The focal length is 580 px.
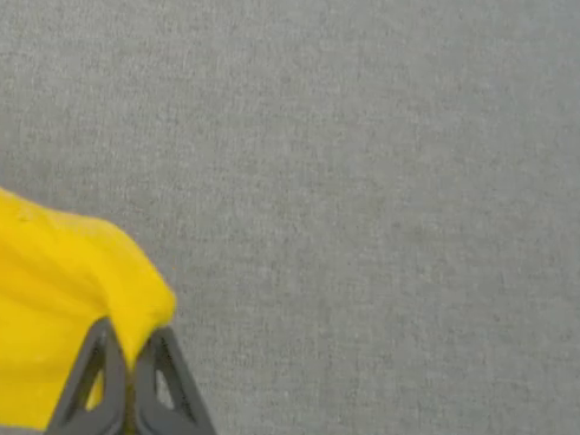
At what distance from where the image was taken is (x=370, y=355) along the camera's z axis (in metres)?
0.238

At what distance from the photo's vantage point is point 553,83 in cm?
34.3

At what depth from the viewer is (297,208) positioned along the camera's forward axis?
0.256m

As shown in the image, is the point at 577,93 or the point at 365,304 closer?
the point at 365,304

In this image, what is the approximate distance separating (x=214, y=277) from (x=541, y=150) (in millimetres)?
176

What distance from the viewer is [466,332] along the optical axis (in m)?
0.256

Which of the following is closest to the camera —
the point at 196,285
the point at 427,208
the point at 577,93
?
the point at 196,285

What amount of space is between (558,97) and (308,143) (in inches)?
5.60

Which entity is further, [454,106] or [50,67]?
[454,106]

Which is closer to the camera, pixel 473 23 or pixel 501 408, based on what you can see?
pixel 501 408

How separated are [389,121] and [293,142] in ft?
0.163

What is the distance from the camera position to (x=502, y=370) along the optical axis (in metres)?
0.254

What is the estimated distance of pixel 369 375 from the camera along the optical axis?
23.5 cm

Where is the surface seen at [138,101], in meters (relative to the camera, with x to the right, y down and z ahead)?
(-0.067, -0.053, 0.260)

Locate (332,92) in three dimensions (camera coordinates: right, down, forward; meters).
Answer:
(0.018, -0.058, 0.293)

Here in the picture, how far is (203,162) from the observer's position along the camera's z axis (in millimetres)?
254

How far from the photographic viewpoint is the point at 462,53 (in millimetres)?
334

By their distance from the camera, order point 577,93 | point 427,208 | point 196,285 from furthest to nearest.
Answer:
point 577,93, point 427,208, point 196,285

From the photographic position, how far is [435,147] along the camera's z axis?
0.296m

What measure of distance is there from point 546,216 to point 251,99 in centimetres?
14.1

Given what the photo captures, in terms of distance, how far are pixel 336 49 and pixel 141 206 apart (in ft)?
0.439

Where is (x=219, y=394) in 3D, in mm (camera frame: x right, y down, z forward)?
(-26, 66, 215)

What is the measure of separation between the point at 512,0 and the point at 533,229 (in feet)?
0.496
